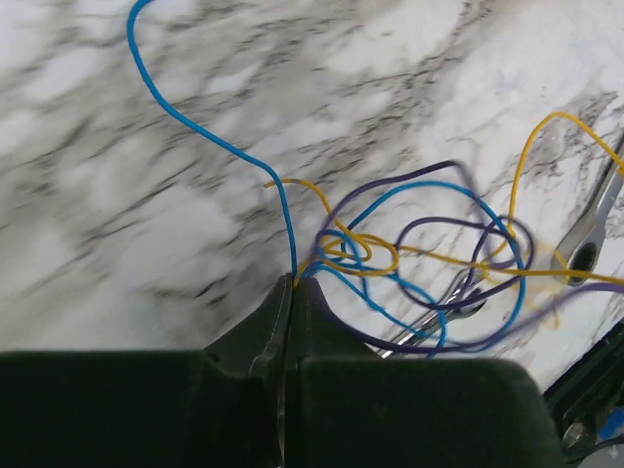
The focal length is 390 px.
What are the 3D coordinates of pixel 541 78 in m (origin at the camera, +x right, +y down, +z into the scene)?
(0.120, -0.082, 0.202)

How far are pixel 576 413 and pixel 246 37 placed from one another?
38.3cm

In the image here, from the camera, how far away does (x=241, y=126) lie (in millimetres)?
138

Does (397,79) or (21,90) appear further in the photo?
(397,79)

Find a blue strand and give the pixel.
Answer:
[212, 139]

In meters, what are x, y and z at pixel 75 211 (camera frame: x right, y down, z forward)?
(-0.074, -0.007, 0.121)

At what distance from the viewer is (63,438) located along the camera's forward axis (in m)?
0.028

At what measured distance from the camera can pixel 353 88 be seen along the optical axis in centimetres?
15.4

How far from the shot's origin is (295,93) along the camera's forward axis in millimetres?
143

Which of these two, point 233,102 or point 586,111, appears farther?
point 586,111

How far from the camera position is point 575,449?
1.153 ft

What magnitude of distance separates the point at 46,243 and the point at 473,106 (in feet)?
0.605

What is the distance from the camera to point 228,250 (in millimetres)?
148

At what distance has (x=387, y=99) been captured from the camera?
0.162 meters

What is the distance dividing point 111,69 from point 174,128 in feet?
0.078

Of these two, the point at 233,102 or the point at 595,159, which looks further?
the point at 595,159

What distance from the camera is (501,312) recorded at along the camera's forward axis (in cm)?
24.6

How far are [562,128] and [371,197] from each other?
5.40 inches

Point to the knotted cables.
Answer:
[412,258]
